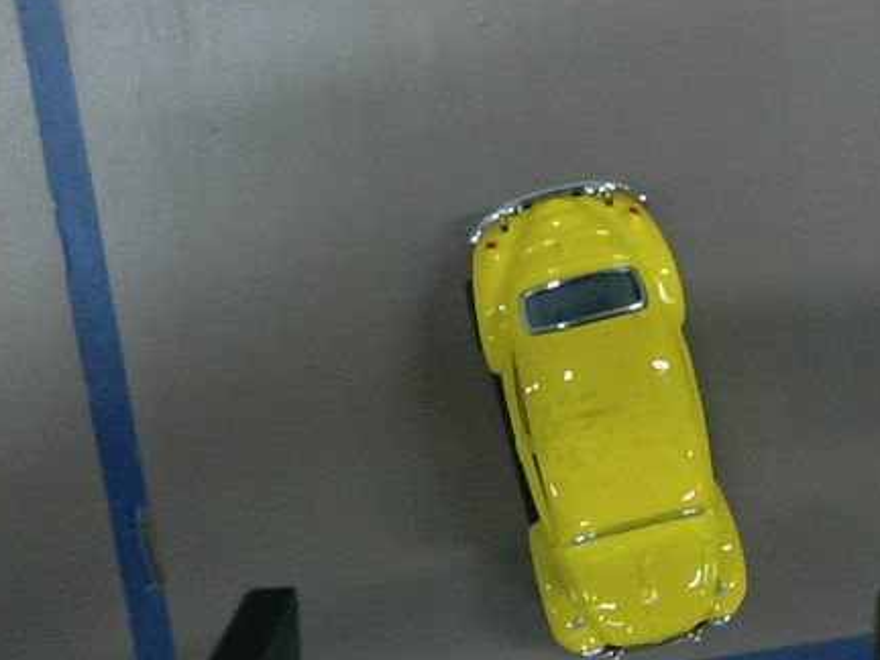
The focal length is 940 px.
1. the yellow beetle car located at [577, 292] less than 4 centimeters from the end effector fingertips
no
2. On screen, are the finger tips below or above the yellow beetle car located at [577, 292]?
below
